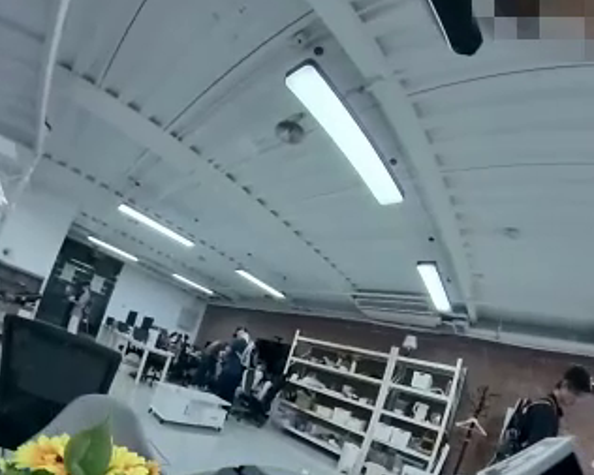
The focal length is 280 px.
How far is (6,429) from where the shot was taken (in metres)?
0.58

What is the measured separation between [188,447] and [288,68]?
3446 mm

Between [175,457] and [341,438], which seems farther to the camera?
[341,438]

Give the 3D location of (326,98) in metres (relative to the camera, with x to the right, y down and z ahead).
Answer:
(0.175, -0.770, 1.634)

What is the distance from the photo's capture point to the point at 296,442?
371.7 cm

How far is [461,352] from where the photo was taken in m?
3.91

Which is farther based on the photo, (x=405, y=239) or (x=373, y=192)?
(x=405, y=239)

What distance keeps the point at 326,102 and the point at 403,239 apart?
6.695 ft

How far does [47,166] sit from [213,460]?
15.155 ft

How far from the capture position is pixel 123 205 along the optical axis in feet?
11.07

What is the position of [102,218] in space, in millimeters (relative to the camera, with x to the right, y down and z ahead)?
(-3167, -497, 4179)

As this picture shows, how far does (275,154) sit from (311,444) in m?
4.23

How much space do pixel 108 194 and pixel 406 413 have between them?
5.53 metres

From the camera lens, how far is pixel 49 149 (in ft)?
10.09

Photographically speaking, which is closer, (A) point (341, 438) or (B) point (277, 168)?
(B) point (277, 168)

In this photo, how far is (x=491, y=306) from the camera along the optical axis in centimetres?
370.9

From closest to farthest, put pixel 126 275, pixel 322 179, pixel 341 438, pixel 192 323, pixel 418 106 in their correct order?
pixel 418 106 → pixel 322 179 → pixel 341 438 → pixel 126 275 → pixel 192 323

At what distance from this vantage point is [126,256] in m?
4.31

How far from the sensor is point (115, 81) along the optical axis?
212.9 centimetres

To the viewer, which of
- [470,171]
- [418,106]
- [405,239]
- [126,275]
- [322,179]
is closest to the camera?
[418,106]

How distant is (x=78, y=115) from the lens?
2.50 m

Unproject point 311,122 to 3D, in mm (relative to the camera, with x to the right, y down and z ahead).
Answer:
(123, -882, 2291)

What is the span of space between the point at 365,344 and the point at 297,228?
229.2cm
